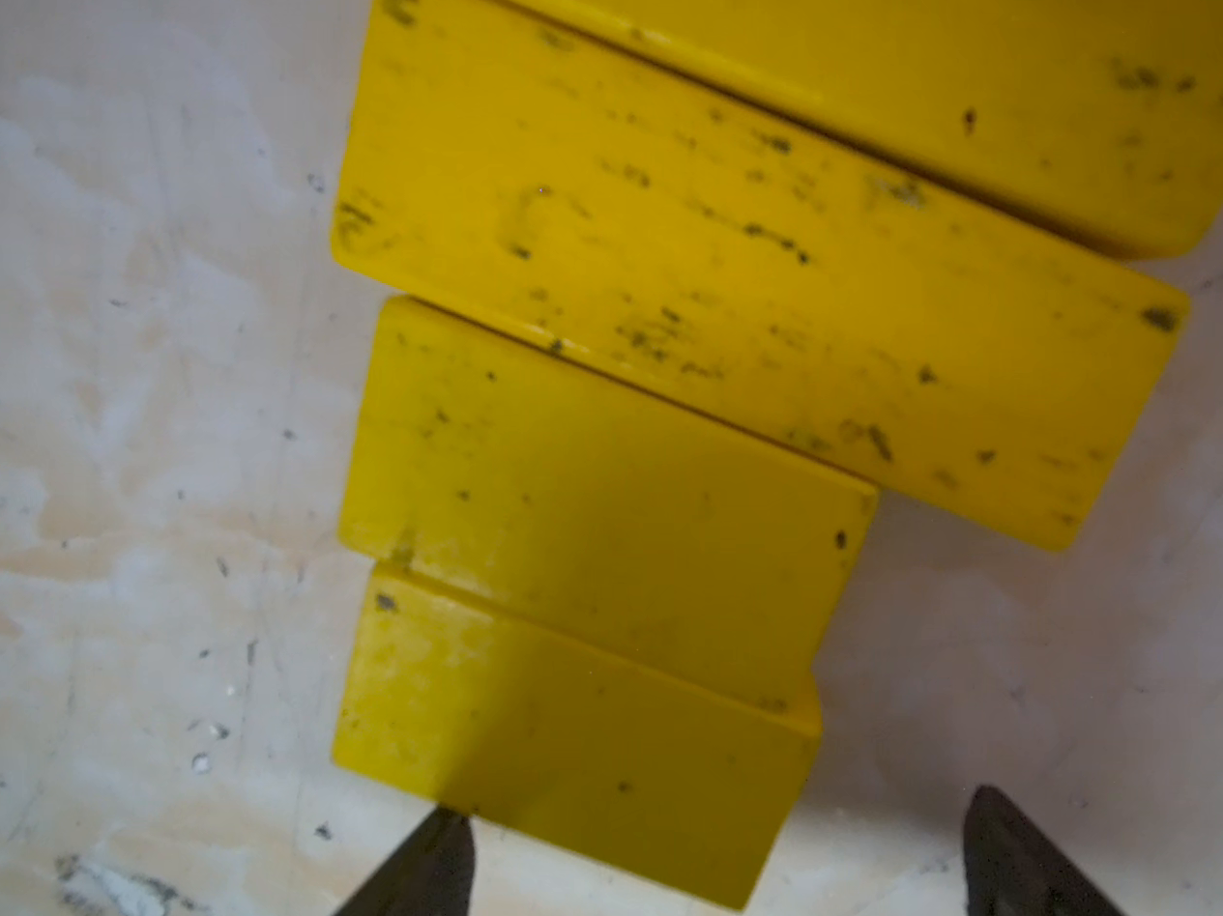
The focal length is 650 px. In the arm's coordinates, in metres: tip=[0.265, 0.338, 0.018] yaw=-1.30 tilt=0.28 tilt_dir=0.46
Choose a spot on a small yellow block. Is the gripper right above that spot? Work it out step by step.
Small yellow block: pixel (566, 191)
Going straight down, the gripper lands at: (713, 847)
Error right in the image: about -0.017 m
Error up in the image: about 0.082 m
Image right, in the arm's axes = (cos(yaw), sin(yaw)) = (cos(-1.30), sin(-1.30)) = (0.267, -0.964)
Image up, in the arm's axes = (-sin(yaw), cos(yaw)) = (0.964, 0.267)
Move = error right * image right + error up * image up = -0.017 * (0.267, -0.964) + 0.082 * (0.964, 0.267) = (0.075, 0.038) m
New position = tip + move = (0.265, 0.338) + (0.075, 0.038) = (0.340, 0.376) m
Length of the move = sqrt(0.075^2 + 0.038^2) = 0.084 m
Lined up (within 0.02 m)? 0.084 >= 0.02, so no
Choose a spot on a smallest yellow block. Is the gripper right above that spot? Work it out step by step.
Smallest yellow block: pixel (495, 715)
Going straight down, the gripper lands at: (713, 847)
Error right in the image: about -0.028 m
Error up in the image: about 0.023 m
Image right, in the arm's axes = (cos(yaw), sin(yaw)) = (cos(-1.30), sin(-1.30)) = (0.267, -0.964)
Image up, in the arm's axes = (-sin(yaw), cos(yaw)) = (0.964, 0.267)
Move = error right * image right + error up * image up = -0.028 * (0.267, -0.964) + 0.023 * (0.964, 0.267) = (0.015, 0.033) m
New position = tip + move = (0.265, 0.338) + (0.015, 0.033) = (0.280, 0.371) m
Length of the move = sqrt(0.015^2 + 0.033^2) = 0.036 m
Lined up (within 0.02 m)? 0.036 >= 0.02, so no
